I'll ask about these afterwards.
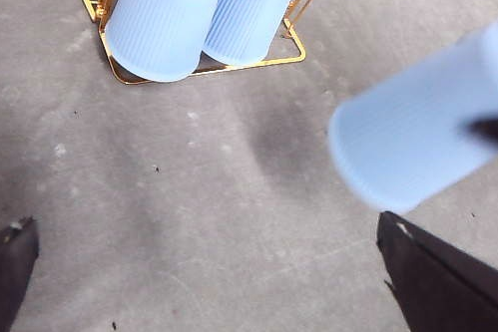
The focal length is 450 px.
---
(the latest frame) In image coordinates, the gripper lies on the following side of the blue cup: right.
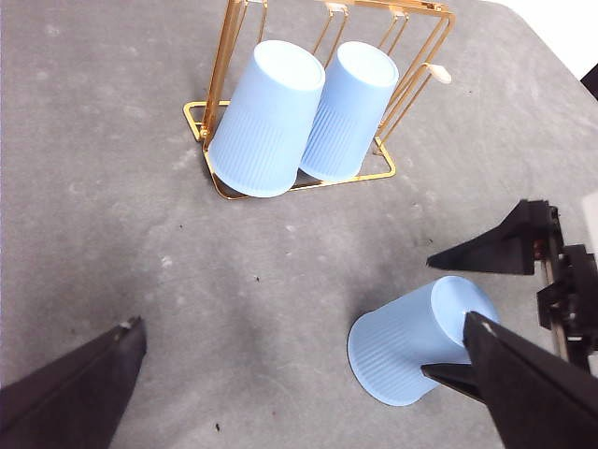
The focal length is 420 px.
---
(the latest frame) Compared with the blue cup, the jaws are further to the left in the image.
